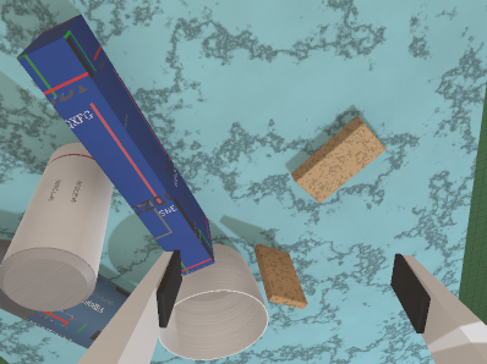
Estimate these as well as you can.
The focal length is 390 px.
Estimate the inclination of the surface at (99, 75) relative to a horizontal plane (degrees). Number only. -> 90
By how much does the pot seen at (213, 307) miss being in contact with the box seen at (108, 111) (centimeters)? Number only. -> 1.6
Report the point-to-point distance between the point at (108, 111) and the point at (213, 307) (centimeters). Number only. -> 28.1
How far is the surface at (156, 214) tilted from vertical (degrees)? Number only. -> 90
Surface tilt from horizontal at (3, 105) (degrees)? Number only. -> 0
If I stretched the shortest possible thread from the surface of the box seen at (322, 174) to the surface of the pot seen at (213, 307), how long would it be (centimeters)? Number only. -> 9.9
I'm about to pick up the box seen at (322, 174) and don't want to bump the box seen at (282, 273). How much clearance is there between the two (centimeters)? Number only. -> 8.0
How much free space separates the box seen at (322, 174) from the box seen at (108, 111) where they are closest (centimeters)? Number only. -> 9.4
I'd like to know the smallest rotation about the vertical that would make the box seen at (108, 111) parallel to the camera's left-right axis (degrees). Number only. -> 68
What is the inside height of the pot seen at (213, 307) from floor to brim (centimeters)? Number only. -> 6.8
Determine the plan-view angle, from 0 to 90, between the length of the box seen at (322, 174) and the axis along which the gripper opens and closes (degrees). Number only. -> 43
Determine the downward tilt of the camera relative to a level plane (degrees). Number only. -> 55
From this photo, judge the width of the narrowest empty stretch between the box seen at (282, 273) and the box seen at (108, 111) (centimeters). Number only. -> 6.5
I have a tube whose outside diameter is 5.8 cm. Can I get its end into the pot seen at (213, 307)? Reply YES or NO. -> YES
